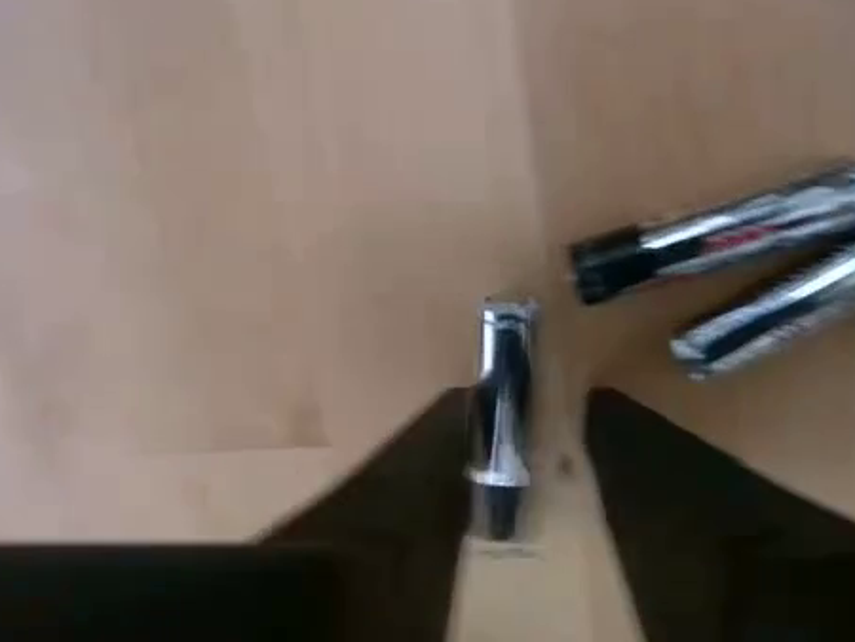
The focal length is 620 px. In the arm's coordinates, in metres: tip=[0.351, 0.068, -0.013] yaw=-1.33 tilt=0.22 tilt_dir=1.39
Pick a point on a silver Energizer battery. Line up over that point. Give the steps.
Silver Energizer battery: at (819, 206)
Where the gripper would land: (546, 414)
Gap right in the picture ≈ 0.035 m
Gap up in the picture ≈ 0.039 m
Picture right, in the arm's axes = (cos(yaw), sin(yaw)) = (cos(-1.33), sin(-1.33)) = (0.238, -0.971)
Picture up, in the arm's axes = (-sin(yaw), cos(yaw)) = (0.971, 0.238)
Move = gap right · picture right + gap up · picture up = 0.035 · (0.238, -0.971) + 0.039 · (0.971, 0.238) = (0.046, -0.025) m
Goal = tip + move = (0.351, 0.068) + (0.046, -0.025) = (0.397, 0.043) m
Distance to move = √(0.046² + (-0.025)²) = 0.052 m
Lined up before moving (within 0.02 m)? 0.052 ≥ 0.02, so no
